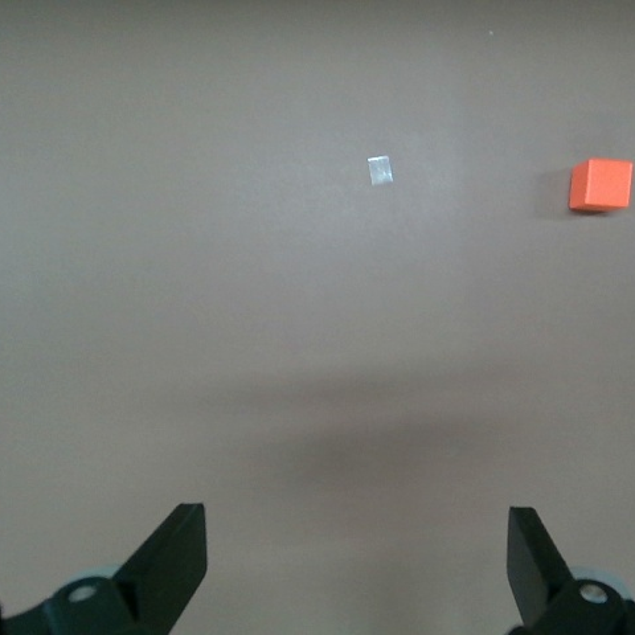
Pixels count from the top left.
Is the orange cube's width under 0.1m?
Options: No | Yes
Yes
Tell me the distance between the camera and the orange cube.
Options: 0.82m | 1.23m | 1.84m | 0.55m
0.55m
